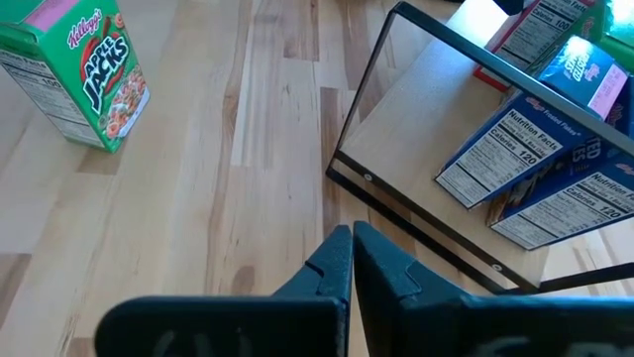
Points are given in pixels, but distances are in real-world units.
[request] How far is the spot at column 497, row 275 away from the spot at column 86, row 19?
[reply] Looks like 38.1 centimetres.
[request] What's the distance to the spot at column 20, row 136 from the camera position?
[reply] The spot at column 20, row 136 sits about 27.6 centimetres away.
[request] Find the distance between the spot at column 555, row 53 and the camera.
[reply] The camera is 20.3 centimetres from the spot at column 555, row 53.
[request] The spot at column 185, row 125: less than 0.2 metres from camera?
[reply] No
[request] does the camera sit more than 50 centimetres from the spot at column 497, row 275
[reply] No
